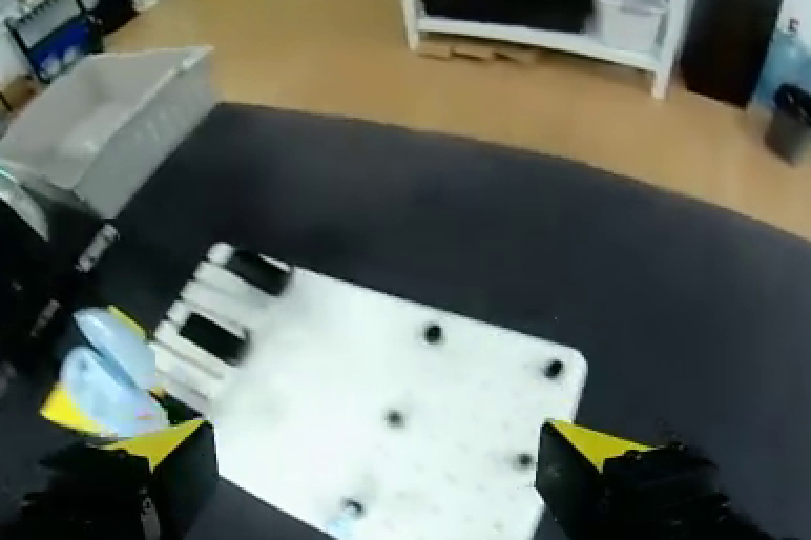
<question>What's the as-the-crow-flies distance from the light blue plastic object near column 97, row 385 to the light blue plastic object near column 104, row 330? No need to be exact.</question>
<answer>The light blue plastic object near column 97, row 385 and the light blue plastic object near column 104, row 330 are 2 cm apart.</answer>
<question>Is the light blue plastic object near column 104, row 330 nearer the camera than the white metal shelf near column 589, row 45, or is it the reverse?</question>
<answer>Of the light blue plastic object near column 104, row 330 and the white metal shelf near column 589, row 45, the one in front from the camera's view is the light blue plastic object.</answer>
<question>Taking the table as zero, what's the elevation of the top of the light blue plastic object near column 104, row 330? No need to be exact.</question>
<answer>Measured up from the table, the highest point of the light blue plastic object near column 104, row 330 is at 15 cm.</answer>
